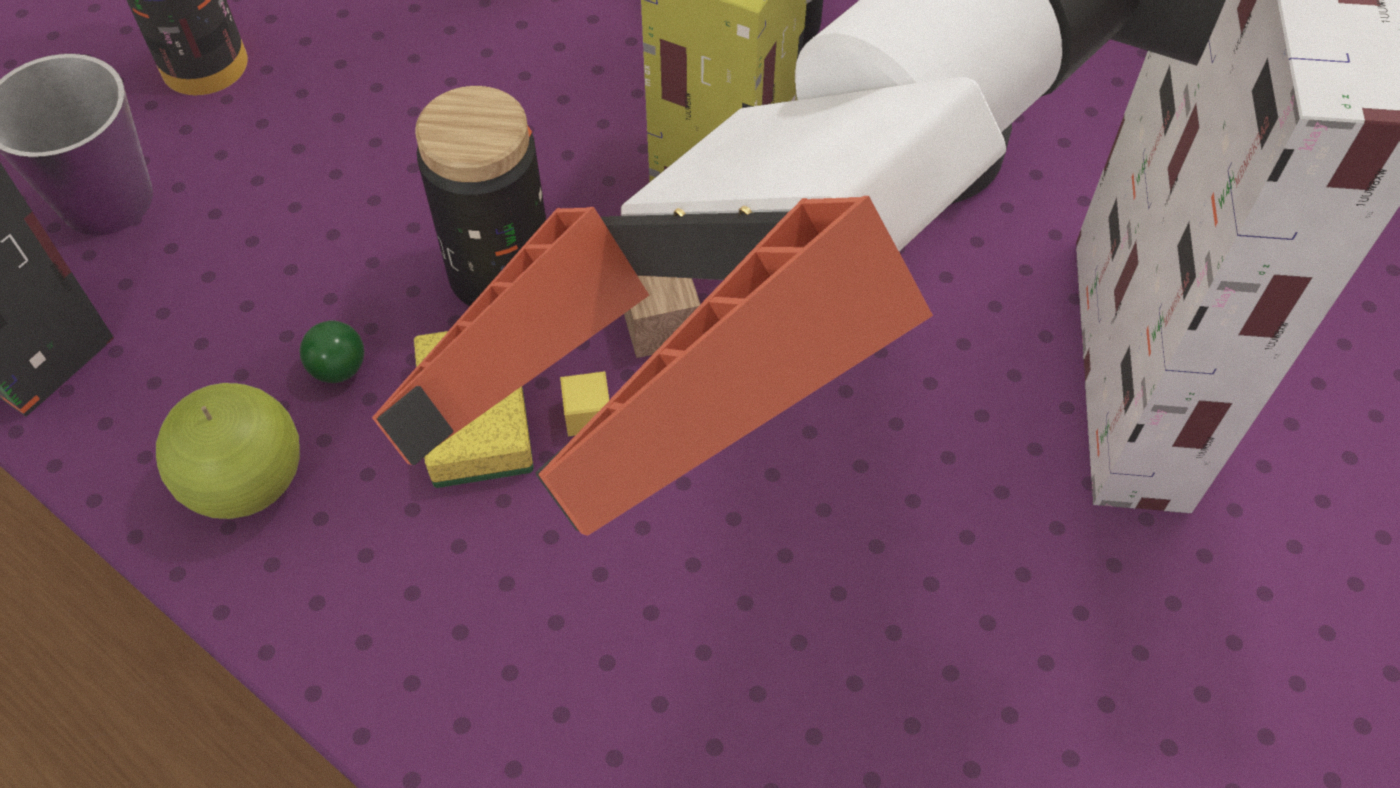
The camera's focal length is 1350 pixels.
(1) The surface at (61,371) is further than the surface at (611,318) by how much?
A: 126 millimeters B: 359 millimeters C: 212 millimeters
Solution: B
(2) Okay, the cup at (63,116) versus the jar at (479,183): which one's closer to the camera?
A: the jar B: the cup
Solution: A
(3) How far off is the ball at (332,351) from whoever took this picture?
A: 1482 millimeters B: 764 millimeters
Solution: B
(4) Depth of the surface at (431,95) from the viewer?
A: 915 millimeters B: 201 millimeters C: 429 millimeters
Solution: A
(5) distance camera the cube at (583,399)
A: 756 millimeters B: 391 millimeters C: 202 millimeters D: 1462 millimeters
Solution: A
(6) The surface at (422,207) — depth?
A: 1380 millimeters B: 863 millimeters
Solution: B
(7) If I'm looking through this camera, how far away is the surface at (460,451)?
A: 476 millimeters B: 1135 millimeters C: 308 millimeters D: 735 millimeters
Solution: D
